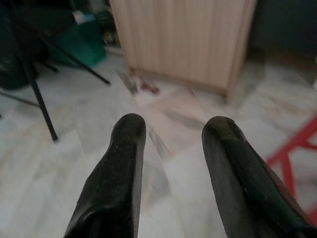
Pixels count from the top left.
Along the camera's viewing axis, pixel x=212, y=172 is 9 cm out.
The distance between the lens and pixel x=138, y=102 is 103 cm.
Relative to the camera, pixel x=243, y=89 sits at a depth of 103 cm.
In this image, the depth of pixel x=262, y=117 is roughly 90 cm.
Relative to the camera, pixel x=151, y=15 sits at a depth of 83 cm.
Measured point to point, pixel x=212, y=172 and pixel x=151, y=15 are 87 cm apart.
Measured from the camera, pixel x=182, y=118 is 94 cm away.
